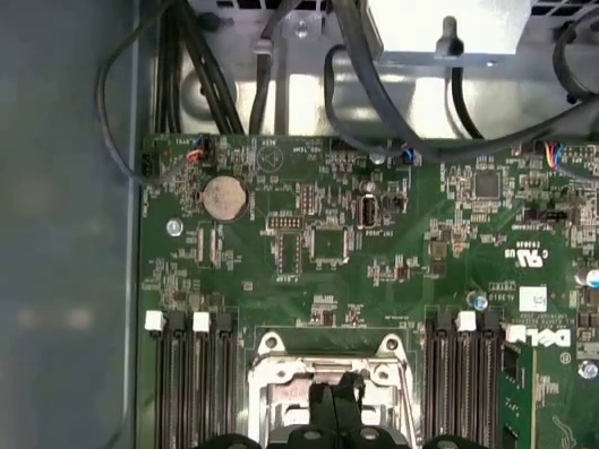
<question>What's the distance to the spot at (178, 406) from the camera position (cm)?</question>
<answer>Approximately 20.8 centimeters.</answer>
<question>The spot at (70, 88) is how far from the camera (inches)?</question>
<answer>Approximately 5.9 inches.</answer>
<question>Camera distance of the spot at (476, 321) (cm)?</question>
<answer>Approximately 20.0 centimeters.</answer>
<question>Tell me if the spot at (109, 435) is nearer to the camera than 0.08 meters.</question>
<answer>No.</answer>
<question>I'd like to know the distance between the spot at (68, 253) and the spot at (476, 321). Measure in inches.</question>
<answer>Approximately 6.6 inches.</answer>
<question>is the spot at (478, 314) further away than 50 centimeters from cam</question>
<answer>No.</answer>
